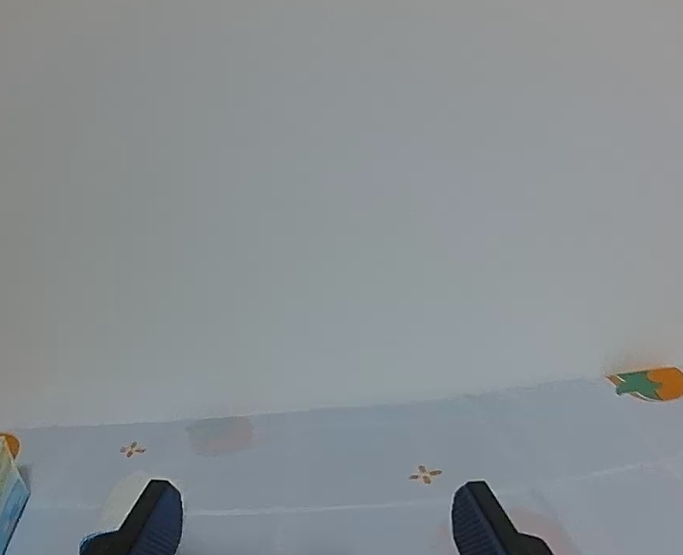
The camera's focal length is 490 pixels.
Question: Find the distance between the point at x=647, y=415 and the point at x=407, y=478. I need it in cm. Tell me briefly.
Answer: 20.2 cm

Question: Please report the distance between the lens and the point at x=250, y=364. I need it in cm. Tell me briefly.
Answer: 34.6 cm, roughly.

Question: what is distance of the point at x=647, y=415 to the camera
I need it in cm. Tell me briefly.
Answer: Estimated at 30.9 cm.

